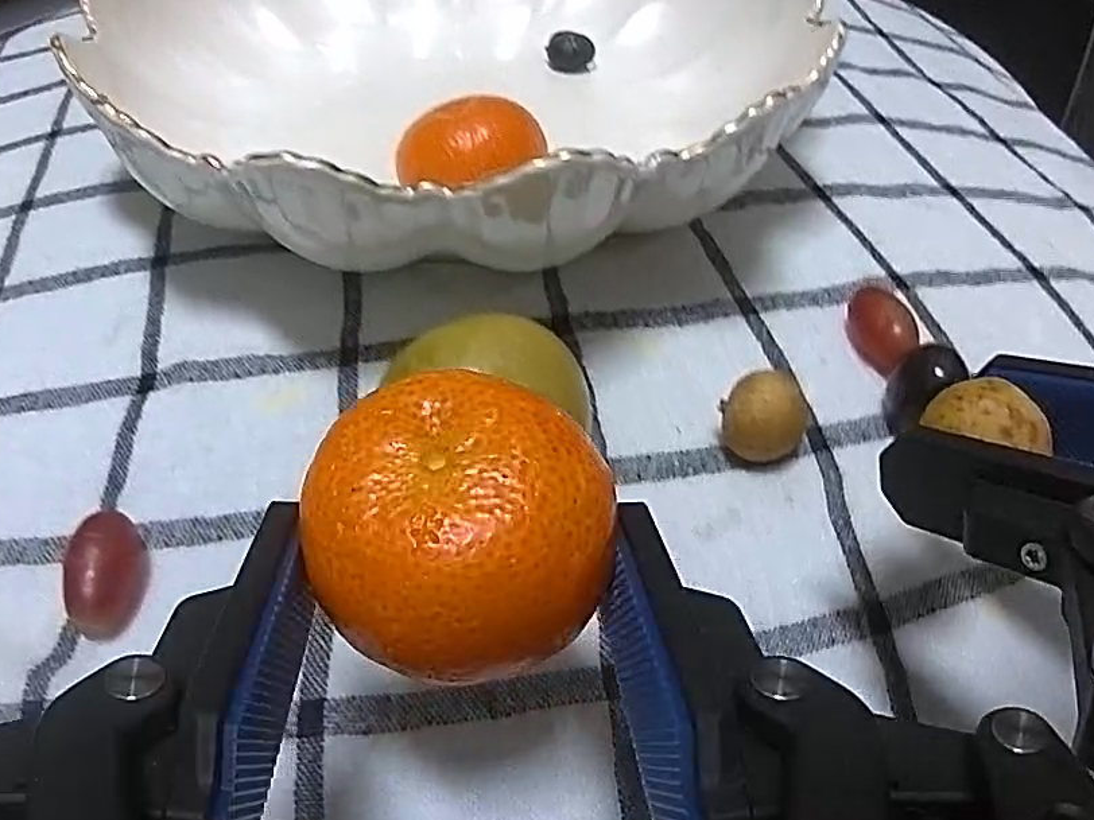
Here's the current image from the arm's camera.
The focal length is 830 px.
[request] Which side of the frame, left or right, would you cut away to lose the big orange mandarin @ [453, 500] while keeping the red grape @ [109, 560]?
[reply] right
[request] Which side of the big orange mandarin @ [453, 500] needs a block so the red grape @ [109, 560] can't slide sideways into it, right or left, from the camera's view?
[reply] left
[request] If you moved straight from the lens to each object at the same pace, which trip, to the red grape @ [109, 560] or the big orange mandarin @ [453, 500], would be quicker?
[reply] the big orange mandarin
